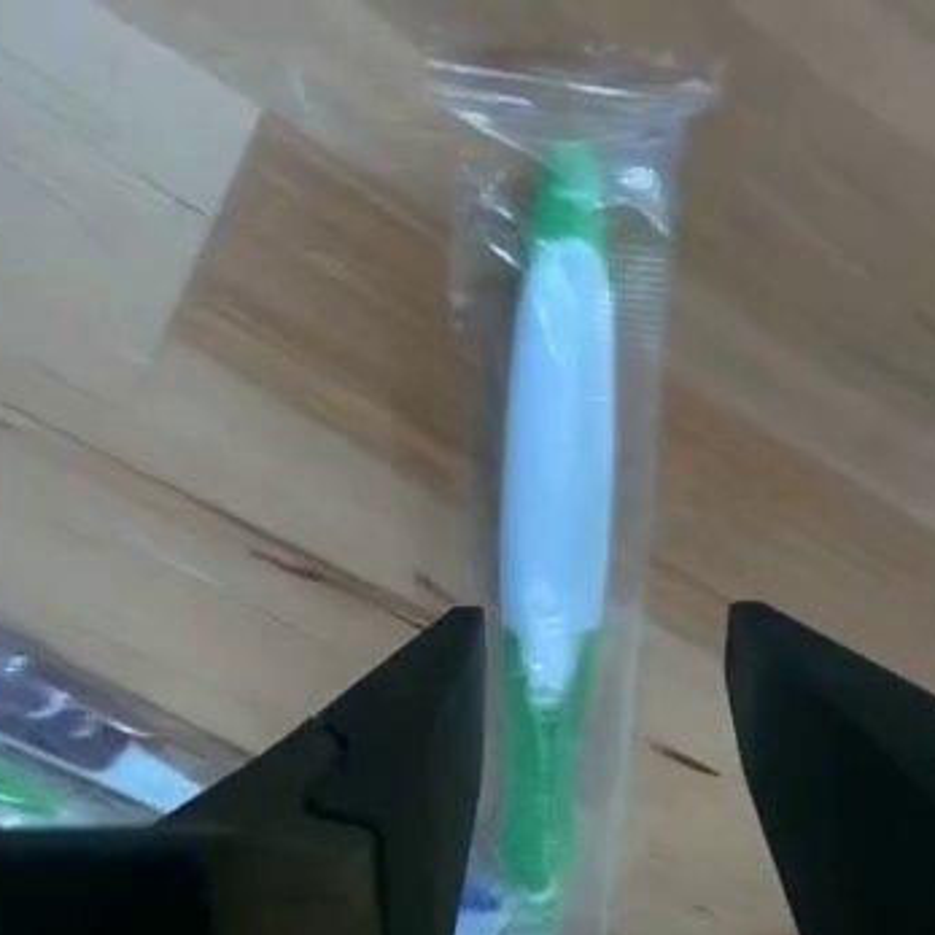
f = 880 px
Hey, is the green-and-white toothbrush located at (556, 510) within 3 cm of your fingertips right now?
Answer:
Yes
